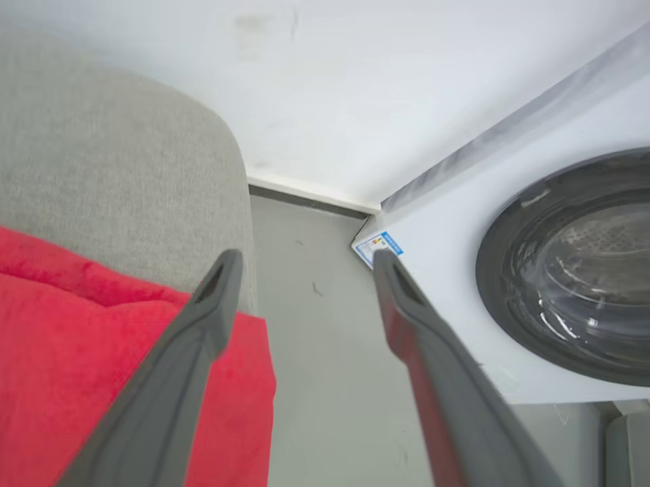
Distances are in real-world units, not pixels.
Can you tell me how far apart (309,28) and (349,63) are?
81mm

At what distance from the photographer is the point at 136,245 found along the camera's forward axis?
239 mm

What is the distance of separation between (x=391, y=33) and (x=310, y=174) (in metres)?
0.311

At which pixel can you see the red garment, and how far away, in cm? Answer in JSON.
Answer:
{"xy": [5, 339], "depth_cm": 14.8}

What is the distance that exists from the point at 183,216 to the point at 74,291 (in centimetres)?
11.2

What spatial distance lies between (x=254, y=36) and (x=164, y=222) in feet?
1.031

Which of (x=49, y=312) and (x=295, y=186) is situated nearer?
(x=49, y=312)

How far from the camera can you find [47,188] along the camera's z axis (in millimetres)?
215

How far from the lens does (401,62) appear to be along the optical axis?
504 millimetres

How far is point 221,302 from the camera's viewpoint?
0.084m

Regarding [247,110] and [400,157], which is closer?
[247,110]

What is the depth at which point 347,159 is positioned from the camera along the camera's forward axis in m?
0.681

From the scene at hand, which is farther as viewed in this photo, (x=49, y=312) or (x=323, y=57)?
(x=323, y=57)

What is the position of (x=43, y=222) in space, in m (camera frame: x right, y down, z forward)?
(-0.188, -0.014, 0.204)

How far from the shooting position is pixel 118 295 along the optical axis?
7.96 inches

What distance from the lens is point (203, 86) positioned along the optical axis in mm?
484

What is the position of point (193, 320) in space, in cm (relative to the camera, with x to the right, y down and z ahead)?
(-3.2, 1.9, 7.8)

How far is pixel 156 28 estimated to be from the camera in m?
0.400
